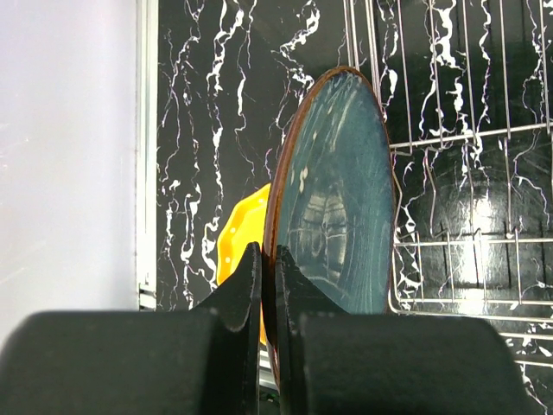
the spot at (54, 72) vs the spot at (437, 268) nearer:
spot at (437, 268)
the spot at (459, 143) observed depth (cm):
36
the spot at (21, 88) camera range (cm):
42
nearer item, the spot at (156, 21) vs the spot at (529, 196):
spot at (529, 196)
